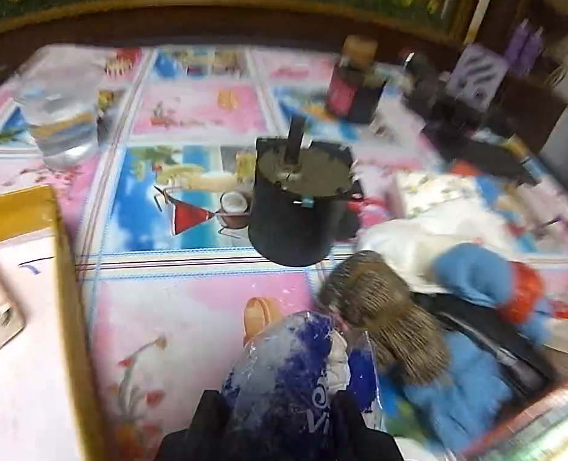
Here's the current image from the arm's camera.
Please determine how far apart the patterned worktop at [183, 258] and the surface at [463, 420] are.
Approx. 18.5 centimeters
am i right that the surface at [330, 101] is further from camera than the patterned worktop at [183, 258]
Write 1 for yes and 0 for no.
1
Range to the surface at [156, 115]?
Approx. 35.7 centimeters
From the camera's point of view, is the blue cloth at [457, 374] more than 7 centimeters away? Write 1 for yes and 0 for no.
1
